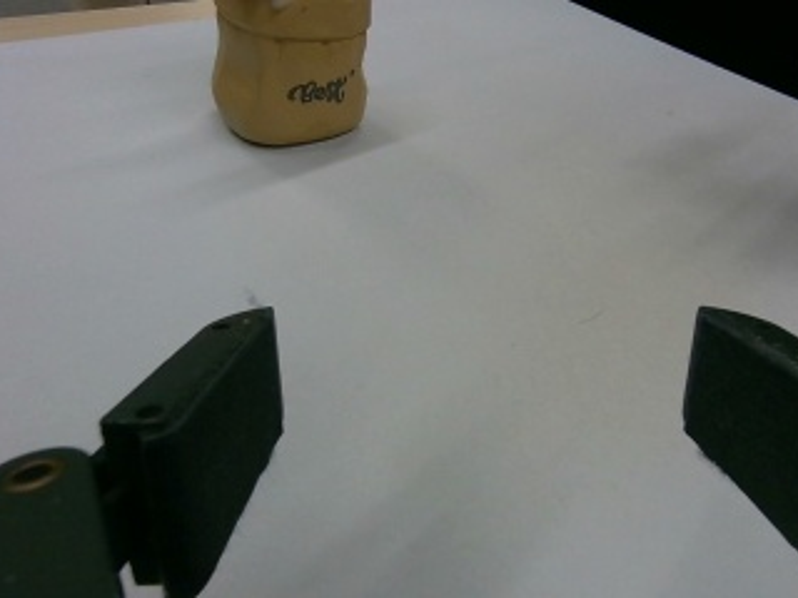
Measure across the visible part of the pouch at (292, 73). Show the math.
True size ≈ 7.8 cm
Opposite edges: (213, 73), (362, 73)
Apparent size = 362 − 213 = 149 px
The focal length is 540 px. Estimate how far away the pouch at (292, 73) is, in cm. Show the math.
Distance = focal length × true size ÷ apparent size = 540 × 7.8 ÷ 149 = 28.3 cm
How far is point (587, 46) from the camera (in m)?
0.515
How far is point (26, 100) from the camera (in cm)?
29.1
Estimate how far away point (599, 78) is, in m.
0.459
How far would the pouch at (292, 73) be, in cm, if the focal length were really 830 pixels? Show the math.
Distance = focal length × true size ÷ apparent size = 830 × 7.8 ÷ 149 = 43.4 cm
